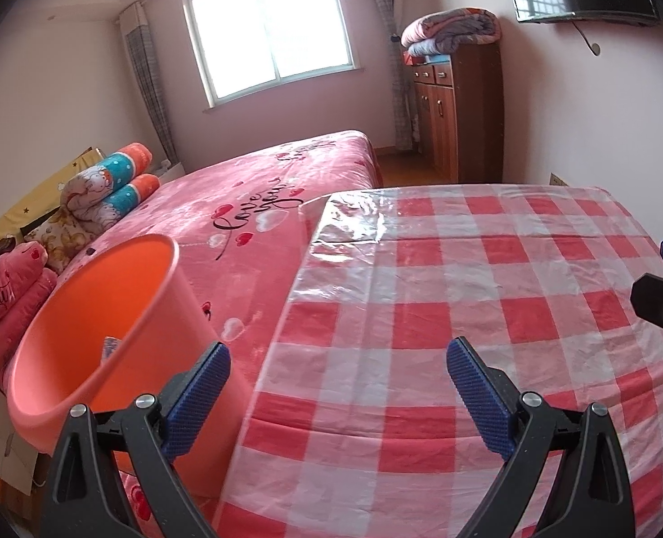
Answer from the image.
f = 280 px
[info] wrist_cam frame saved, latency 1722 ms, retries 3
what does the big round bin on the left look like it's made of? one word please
plastic
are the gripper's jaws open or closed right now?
open, jaws wide apart
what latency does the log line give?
the log gives a latency of 1722 ms.
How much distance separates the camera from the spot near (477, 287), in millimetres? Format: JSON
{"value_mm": 263}
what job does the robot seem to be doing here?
maybe putting something in the bin
